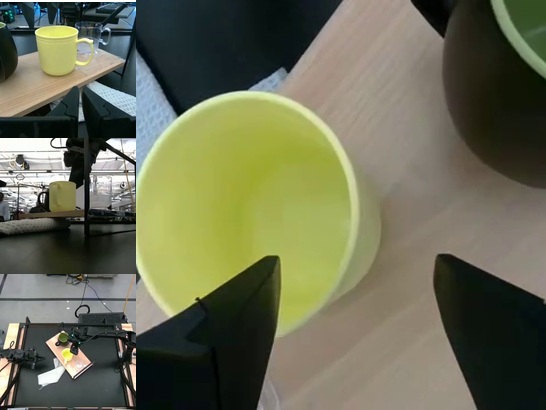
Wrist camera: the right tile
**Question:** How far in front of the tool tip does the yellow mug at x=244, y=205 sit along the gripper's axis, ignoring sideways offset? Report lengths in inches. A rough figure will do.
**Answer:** 4 inches forward.

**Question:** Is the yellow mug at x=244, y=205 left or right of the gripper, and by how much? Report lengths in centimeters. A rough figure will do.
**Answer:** Approximately 5 centimeters to the left.

